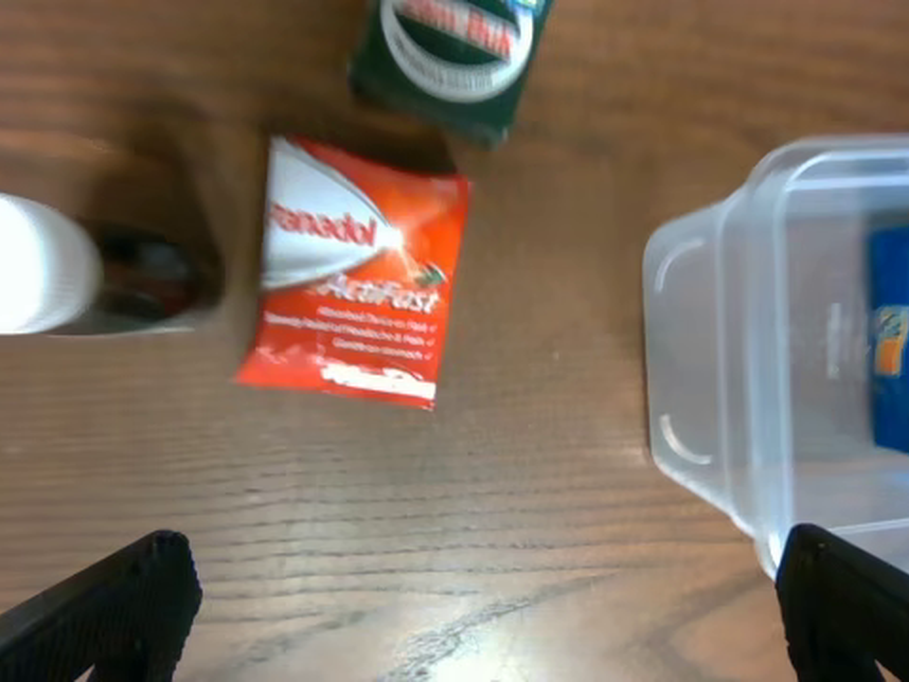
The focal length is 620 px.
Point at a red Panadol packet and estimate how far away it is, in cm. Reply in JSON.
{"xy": [364, 218], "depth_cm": 20.9}
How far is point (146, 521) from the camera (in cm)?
23.5
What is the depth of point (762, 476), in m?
0.169
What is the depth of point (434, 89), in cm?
22.0
